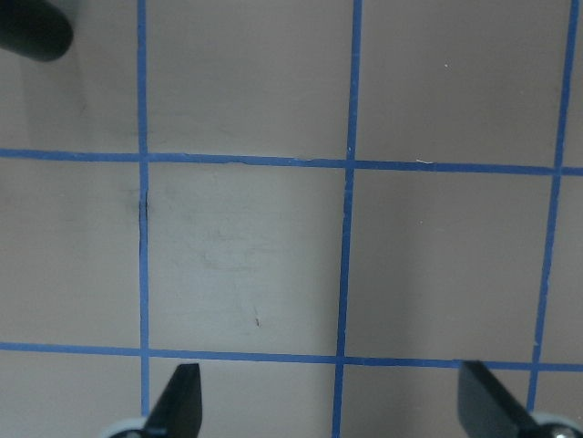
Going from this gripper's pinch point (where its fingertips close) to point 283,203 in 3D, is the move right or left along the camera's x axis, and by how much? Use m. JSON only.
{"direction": "left", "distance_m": 0.026}

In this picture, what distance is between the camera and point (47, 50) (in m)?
0.45

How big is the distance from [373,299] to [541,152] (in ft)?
0.85

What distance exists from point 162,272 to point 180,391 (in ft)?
1.32

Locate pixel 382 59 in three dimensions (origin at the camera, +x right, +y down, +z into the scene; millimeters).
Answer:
(97, -178, 475)

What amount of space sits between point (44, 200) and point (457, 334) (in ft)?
1.71

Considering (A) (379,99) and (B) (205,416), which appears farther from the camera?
(B) (205,416)

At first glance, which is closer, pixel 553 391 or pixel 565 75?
pixel 565 75

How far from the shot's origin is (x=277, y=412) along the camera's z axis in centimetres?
52.7

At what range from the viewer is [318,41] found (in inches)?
18.61

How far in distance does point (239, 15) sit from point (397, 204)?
279 millimetres

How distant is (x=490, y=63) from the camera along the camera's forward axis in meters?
0.47

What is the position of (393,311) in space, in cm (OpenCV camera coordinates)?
(11.8, 11.3, 51.0)

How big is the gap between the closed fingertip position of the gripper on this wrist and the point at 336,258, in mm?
344

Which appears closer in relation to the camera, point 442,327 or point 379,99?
point 379,99

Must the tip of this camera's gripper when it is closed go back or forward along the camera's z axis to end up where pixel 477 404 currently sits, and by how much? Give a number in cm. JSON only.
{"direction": "back", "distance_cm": 3.0}

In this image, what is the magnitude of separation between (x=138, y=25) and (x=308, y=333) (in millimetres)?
408

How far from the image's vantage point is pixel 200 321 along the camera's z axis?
1.684ft

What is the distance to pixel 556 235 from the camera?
497 mm

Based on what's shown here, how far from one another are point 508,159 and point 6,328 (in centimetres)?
63.7

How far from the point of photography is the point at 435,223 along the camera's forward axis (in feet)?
1.63

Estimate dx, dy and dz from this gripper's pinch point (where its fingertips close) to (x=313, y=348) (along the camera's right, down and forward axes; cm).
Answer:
(1.0, 10.1, 35.6)

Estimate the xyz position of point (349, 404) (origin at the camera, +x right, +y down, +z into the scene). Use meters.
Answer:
(0.067, 0.232, 0.525)

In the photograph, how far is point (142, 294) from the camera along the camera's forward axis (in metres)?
0.51

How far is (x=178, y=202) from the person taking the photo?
1.627 feet
